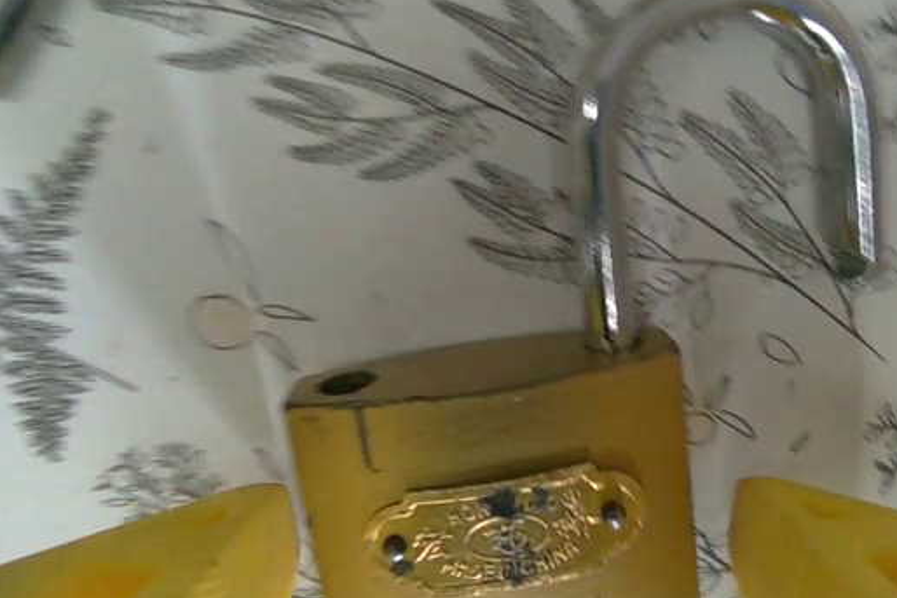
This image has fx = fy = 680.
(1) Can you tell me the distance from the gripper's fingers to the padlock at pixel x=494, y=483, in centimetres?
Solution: 1.9 centimetres.
